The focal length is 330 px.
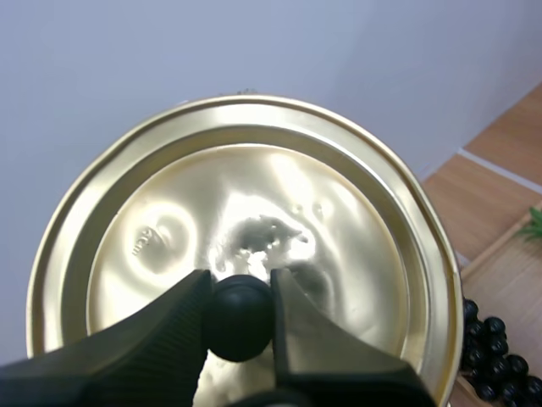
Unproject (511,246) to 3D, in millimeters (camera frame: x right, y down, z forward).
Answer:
(296, 60, 409)

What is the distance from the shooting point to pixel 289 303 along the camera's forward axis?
9.1 cm

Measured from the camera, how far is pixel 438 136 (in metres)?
0.54

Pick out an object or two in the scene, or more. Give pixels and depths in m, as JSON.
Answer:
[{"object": "lid", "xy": [254, 186], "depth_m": 0.157}]

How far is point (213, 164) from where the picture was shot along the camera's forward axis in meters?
0.16

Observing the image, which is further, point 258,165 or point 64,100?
point 64,100

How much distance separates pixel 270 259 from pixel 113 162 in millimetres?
85

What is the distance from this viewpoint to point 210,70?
26.2 cm

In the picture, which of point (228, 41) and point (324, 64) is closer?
point (228, 41)

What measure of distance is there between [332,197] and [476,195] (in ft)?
1.33

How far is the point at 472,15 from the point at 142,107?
0.43 meters

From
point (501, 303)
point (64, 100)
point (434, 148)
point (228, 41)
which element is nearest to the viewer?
point (64, 100)

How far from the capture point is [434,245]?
14.5 centimetres

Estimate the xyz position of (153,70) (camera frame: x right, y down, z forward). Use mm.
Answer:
(-88, -92, 237)

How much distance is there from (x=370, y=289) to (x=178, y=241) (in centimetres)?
9.2

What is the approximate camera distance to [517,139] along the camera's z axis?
496 millimetres

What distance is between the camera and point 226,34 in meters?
0.25

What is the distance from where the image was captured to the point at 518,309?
0.37 meters
